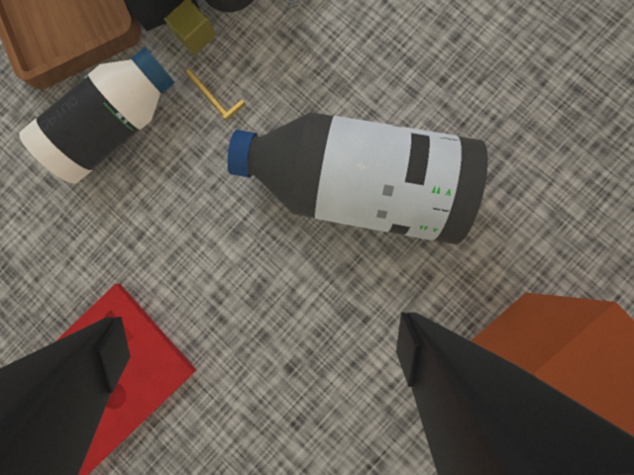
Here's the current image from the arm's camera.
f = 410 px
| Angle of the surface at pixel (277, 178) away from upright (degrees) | 39 deg |
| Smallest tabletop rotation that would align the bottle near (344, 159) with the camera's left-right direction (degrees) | 11 deg |
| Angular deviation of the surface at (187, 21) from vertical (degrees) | 90 deg |
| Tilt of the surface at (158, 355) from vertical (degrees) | 90 deg |
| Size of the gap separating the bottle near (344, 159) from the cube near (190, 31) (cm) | 8.5 cm |
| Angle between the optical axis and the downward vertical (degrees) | 5 deg |
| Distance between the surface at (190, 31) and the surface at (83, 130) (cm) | 10.4 cm |
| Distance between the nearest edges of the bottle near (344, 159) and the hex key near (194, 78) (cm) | 3.5 cm |
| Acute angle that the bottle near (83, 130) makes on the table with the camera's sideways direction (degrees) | 40 deg |
